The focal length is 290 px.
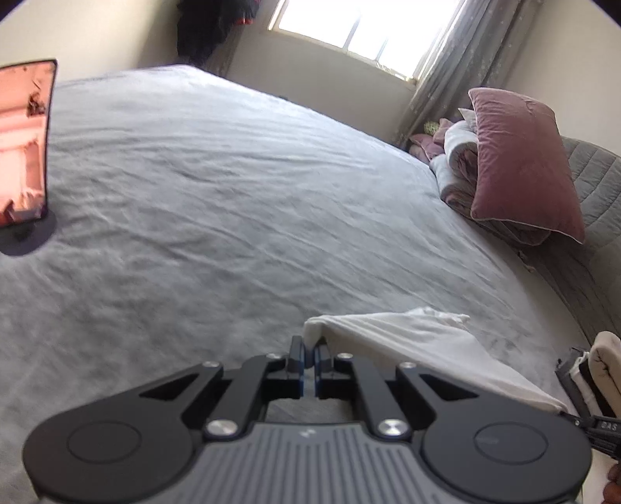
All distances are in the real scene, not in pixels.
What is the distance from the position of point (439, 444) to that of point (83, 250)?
313mm

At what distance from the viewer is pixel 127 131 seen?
0.466 m

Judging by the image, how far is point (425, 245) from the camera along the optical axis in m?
0.551

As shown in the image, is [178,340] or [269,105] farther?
[269,105]

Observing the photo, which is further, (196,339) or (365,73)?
(365,73)

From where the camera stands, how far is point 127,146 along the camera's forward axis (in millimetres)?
420

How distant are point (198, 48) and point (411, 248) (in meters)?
2.258

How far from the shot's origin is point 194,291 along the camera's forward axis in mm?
249

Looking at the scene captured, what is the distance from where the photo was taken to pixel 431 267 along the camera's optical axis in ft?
1.590

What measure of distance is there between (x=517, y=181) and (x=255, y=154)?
0.745 meters

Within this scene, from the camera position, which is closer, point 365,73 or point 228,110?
point 228,110

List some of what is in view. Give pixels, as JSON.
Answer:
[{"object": "stand", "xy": [22, 143]}]

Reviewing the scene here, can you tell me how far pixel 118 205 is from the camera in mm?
297

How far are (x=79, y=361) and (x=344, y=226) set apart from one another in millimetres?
408

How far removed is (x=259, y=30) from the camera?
1.969 meters

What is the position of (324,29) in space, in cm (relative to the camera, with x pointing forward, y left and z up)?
(200.7, -12.6, 195.6)

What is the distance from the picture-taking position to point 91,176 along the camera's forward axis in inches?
12.45

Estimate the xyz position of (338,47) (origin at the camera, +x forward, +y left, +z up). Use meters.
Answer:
(2.031, -0.243, 1.751)
